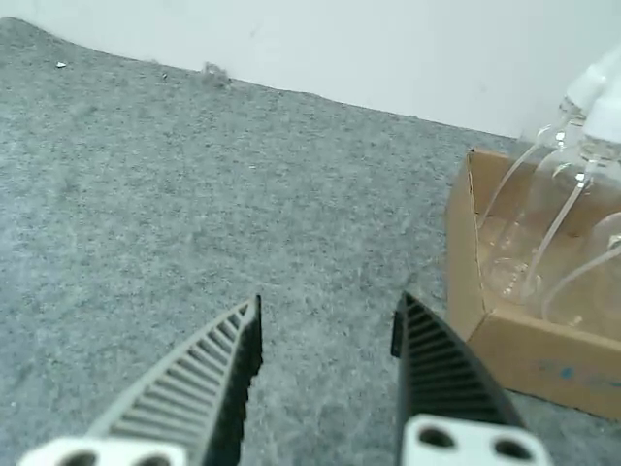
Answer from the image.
larger camera distance the box at [495, 331] or point [475, 406]	box at [495, 331]
distance camera to point [222, 307] (cm)	25.3
point [519, 393] depth (from camera) (cm)	24.2
point [487, 176] depth (cm)	31.8
